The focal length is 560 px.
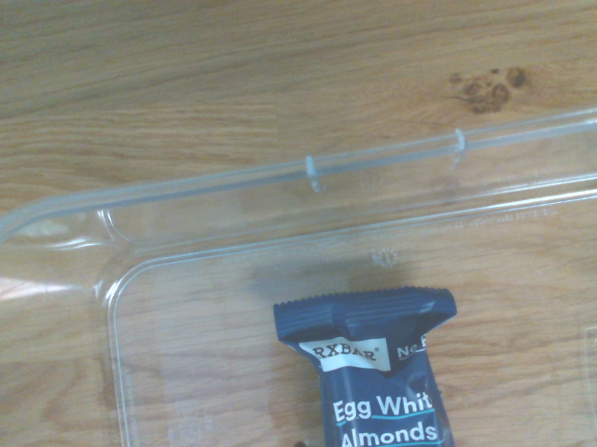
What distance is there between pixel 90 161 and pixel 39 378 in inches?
3.56

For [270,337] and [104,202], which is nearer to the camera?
[104,202]

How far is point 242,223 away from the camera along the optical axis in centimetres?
22.7

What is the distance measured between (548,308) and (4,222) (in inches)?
7.36

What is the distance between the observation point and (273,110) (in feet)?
0.748

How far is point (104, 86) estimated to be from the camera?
0.235 metres

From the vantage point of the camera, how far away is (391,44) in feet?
0.740

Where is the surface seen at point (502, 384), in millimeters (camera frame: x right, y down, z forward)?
(76, 62, 214)

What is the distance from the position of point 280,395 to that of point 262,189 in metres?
0.081

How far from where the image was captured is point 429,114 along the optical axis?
22.2cm

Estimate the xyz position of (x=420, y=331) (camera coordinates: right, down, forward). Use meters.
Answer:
(0.038, 0.036, 0.179)

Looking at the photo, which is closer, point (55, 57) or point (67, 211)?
point (67, 211)

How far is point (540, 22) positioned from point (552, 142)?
0.155 ft

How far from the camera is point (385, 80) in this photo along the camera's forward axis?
225mm

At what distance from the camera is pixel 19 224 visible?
15.9 centimetres

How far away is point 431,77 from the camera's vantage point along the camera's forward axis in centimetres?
22.3

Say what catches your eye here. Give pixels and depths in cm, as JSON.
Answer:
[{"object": "dark blue wrapper", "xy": [373, 372], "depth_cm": 17.6}]
